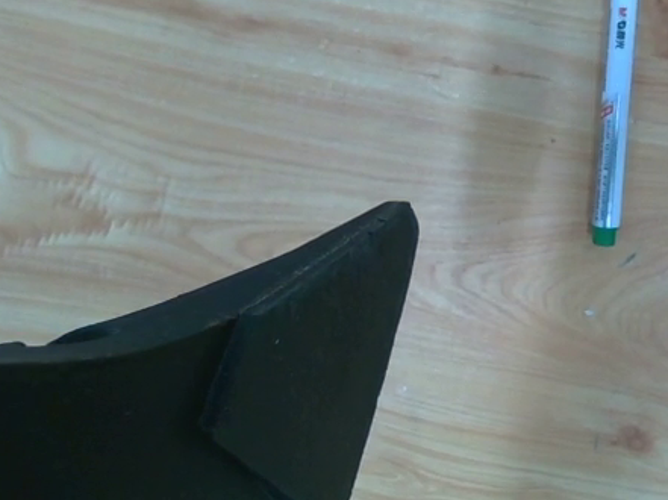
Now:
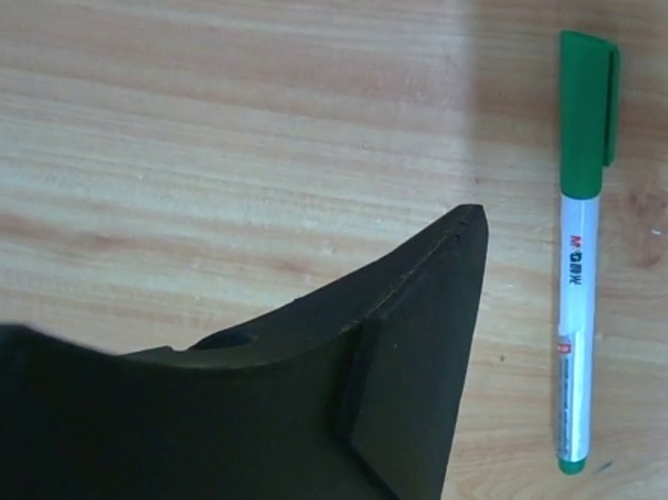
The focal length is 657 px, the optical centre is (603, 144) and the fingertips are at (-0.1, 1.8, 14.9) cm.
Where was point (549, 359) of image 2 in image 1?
[591, 143]
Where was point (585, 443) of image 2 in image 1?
[618, 214]
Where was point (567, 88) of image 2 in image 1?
out of view
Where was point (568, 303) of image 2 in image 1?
[614, 69]
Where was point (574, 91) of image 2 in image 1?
out of view
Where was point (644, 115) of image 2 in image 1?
out of view
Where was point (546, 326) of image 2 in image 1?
[591, 110]
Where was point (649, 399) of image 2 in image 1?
out of view
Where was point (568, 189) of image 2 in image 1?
out of view
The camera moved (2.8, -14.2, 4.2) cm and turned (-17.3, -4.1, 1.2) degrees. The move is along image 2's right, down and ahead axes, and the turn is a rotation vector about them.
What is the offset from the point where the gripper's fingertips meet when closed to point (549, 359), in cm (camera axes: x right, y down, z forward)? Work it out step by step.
Same point in image 1: (591, 143)
Lens distortion: small
Corrected for the turn = (591, 143) rotated by (17.3, 4.1, -1.2) degrees = (637, -62)
Parallax in y = -62 − 359 = -421 px
Pixels from centre = -62 − 144 = -206 px
Depth = (focal length × move down − pixels from centre × move ahead) / parallax = (657 × (-14.2) − (-206) × 4.2) / (-421) = (-9329.4 − (-865.2)) / (-421) = -8464.2 / (-421) = 20.1 cm
Right of the camera = (x − centre x) × depth / focal length = (549 − 603) × 20.1 / 657 = -1.7 cm
Down from the camera = (y − centre y) × depth / focal length = (359 − 144) × 20.1 / 657 = 6.6 cm
Offset = (right, down, depth) − fingertips = (-1.7, 6.6, 20.1) − (-0.1, 1.8, 14.9) = (-1.6, 4.8, 5.2) cm
Would closing now pinch that exact spot? no
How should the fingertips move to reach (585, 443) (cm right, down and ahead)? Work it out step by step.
Same point in image 1: (618, 214)
Lens distortion: small
Corrected for the turn = (618, 214) rotated by (17.3, 4.1, -1.2) degrees = (665, 13)
Parallax in y = 13 − 443 = -430 px
Pixels from centre = 13 − 144 = -131 px
Depth = (focal length × move down − pixels from centre × move ahead) / parallax = (657 × (-14.2) − (-131) × 4.2) / (-430) = (-9329.4 − (-550.2)) / (-430) = -8779.2 / (-430) = 20.4 cm
Right of the camera = (x − centre x) × depth / focal length = (585 − 603) × 20.4 / 657 = -0.6 cm
Down from the camera = (y − centre y) × depth / focal length = (443 − 144) × 20.4 / 657 = 9.3 cm
Offset = (right, down, depth) − fingertips = (-0.6, 9.3, 20.4) − (-0.1, 1.8, 14.9) = (-0.5, 7.5, 5.5) cm
Would closing now pinch that exact spot? no
